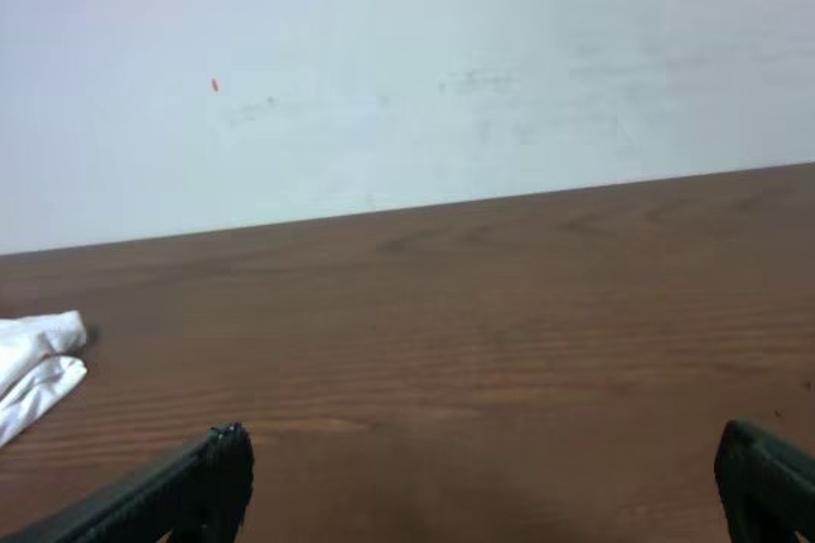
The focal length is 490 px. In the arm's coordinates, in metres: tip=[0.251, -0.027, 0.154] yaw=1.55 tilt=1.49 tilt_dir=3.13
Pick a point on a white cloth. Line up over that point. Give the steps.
White cloth: pixel (35, 374)
Spot straight below the gripper: below the image
Offset right in the image ≈ -0.327 m
Offset up in the image ≈ 0.195 m
Image right, in the arm's axes = (cos(yaw), sin(yaw)) = (cos(1.55), sin(1.55)) = (0.021, 1.000)
Image up, in the arm's axes = (-sin(yaw), cos(yaw)) = (-1.000, 0.021)
Move = offset right × image right + offset up × image up = -0.327 × (0.021, 1.000) + 0.195 × (-1.000, 0.021) = (-0.202, -0.323) m
Target = tip + move = (0.251, -0.027) + (-0.202, -0.323) = (0.049, -0.350) m
Distance to move = √((-0.202)² + (-0.323)²) = 0.381 m
Lined up to begin with (within 0.02 m)? 0.381 ≥ 0.02, so no
